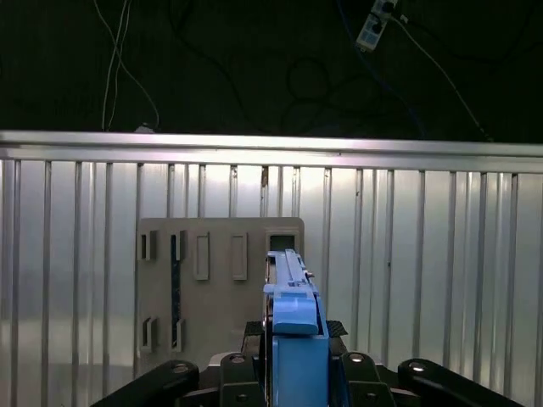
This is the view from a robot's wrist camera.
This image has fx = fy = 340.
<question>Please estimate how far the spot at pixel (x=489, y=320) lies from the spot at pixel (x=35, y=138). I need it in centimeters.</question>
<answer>62.0 cm</answer>
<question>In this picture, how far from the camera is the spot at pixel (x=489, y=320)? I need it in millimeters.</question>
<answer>420 mm</answer>
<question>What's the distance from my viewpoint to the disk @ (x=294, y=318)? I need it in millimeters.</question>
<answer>127 mm</answer>
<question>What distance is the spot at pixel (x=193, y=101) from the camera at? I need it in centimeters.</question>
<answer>122.5 cm</answer>
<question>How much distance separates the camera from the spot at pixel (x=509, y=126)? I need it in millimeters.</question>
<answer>1205 mm</answer>
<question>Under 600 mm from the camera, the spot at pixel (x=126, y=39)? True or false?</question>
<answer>false</answer>
